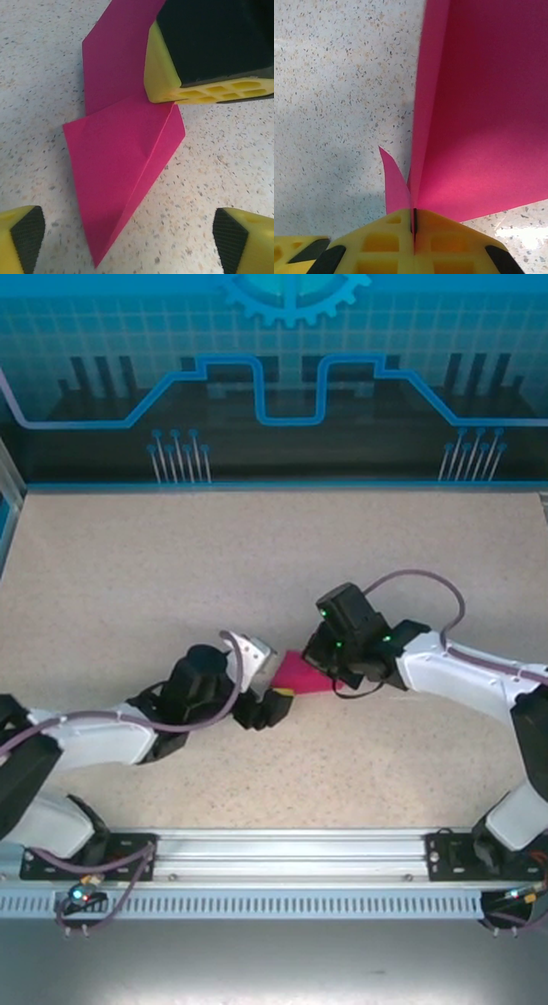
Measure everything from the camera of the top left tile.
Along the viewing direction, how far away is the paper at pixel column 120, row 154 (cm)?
It's roughly 13.4 centimetres from the lens.
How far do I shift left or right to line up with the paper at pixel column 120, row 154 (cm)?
I'd say 0.5 centimetres to the left.
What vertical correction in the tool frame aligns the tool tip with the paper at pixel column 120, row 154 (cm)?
You need 0.2 centimetres up.
